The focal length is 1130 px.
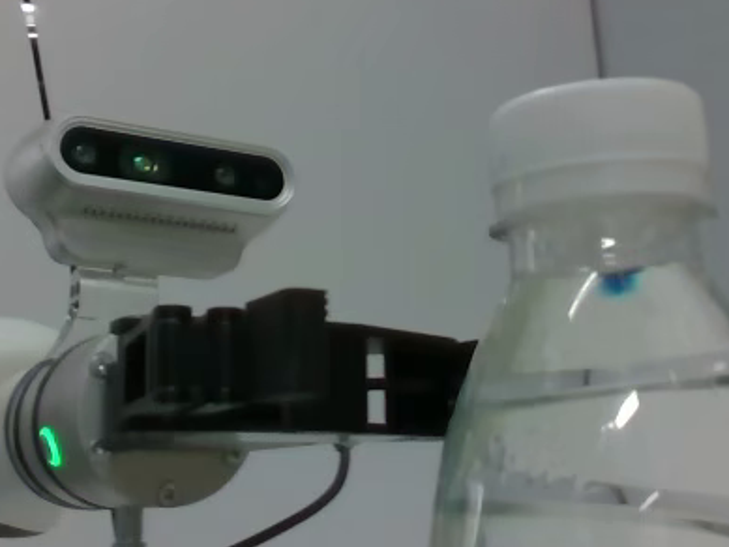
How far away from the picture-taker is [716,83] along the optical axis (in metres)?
0.726

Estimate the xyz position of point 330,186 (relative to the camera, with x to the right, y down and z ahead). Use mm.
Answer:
(-24, -62, 807)

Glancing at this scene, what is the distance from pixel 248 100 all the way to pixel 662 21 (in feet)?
0.937

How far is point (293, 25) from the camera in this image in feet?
2.607

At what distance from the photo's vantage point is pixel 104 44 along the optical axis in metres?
0.758

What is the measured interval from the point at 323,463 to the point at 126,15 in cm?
33.9

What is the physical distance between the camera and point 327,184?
0.806 metres

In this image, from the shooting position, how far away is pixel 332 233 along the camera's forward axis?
808mm

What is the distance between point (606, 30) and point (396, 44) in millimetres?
158

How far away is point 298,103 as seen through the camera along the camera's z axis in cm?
79.8

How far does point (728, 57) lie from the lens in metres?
0.710

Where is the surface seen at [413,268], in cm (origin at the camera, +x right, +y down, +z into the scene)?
(3.6, -0.3, 82.7)

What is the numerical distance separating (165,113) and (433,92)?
0.196 meters

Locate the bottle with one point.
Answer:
(641,486)

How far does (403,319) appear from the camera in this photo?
32.47 inches
